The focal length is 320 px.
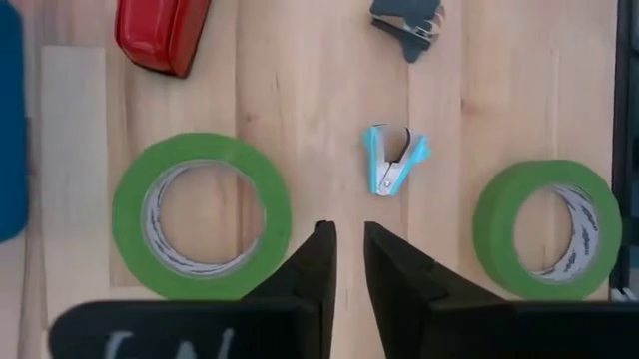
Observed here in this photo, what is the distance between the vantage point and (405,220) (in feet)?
0.87

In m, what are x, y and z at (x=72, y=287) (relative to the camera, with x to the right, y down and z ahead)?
(-0.180, 0.076, 0.230)

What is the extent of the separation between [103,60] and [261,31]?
0.379 ft

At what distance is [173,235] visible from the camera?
0.787 feet

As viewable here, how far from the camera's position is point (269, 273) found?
0.23 m

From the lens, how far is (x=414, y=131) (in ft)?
0.87

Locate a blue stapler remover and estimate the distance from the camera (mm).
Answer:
(392,159), 263 mm

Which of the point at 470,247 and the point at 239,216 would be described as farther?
the point at 470,247

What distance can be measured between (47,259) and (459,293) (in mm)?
280

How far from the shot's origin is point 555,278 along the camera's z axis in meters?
0.27

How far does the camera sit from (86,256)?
0.759 ft

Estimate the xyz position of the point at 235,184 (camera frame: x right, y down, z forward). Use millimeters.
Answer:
(-66, 2, 246)

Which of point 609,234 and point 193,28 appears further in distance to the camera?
point 609,234

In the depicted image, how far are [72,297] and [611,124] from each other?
0.47m

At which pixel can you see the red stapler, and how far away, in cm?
(159, 36), 19.5 cm

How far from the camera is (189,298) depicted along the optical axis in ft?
0.72

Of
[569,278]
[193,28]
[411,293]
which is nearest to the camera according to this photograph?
[411,293]

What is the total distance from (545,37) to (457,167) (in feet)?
0.47

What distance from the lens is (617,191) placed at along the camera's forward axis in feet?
0.97
